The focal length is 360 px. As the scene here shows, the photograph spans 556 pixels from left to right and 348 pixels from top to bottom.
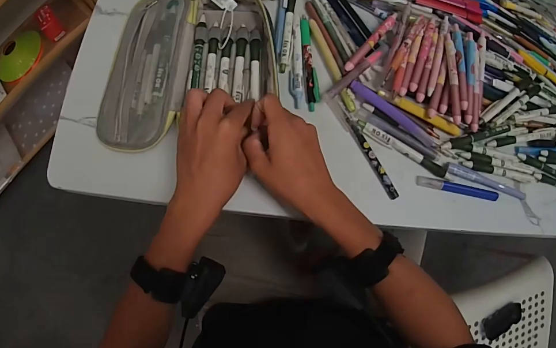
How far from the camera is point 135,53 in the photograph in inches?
16.07

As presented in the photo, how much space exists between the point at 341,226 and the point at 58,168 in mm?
354

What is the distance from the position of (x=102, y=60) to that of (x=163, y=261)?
29.2 cm

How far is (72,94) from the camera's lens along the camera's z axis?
41.8cm

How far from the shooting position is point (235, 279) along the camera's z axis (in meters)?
0.507

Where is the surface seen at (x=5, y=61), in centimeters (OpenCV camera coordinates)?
(-79.7, -33.9, 78.3)

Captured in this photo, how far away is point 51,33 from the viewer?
0.793 m

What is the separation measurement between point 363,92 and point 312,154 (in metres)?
0.122

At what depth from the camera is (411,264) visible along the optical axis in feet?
1.065

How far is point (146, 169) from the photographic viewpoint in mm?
398

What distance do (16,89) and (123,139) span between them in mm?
700

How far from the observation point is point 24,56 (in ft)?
2.605

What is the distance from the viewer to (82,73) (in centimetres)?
42.3

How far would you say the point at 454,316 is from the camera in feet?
1.032

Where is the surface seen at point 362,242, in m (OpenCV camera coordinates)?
(0.083, 0.065, 0.332)

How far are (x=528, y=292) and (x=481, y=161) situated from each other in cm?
52.6

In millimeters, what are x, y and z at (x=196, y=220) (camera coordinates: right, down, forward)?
(-78, 44, 334)
